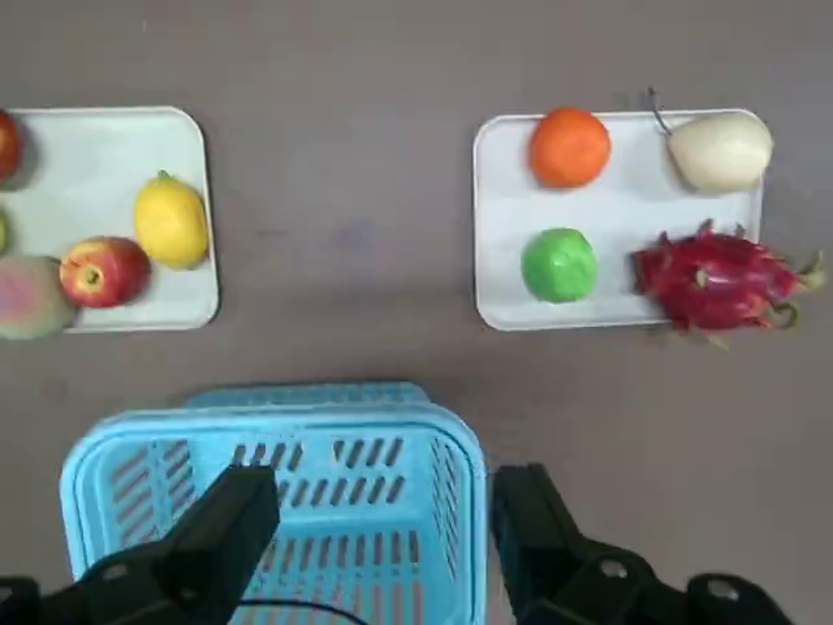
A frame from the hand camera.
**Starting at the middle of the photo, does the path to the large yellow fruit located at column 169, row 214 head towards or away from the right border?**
away from

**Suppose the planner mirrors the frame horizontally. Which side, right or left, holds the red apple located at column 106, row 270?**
right

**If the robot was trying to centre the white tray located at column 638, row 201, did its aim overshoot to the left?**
yes

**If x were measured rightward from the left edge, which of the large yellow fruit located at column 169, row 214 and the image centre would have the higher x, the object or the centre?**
the centre

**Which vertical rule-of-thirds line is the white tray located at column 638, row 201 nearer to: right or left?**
right

